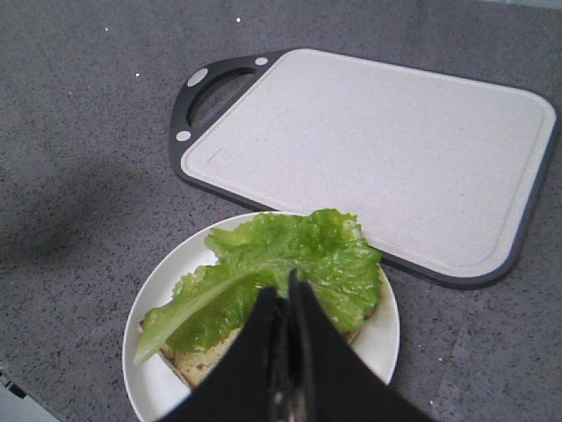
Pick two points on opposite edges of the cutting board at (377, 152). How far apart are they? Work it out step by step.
Real span ~ 36.7 cm
Opposite edges: (182, 88), (531, 203)
Apparent span = sqrt((531 - 182)**2 + (203 - 88)**2) = 367 px
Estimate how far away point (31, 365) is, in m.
0.313
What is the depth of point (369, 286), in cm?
26.9
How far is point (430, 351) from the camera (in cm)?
28.3
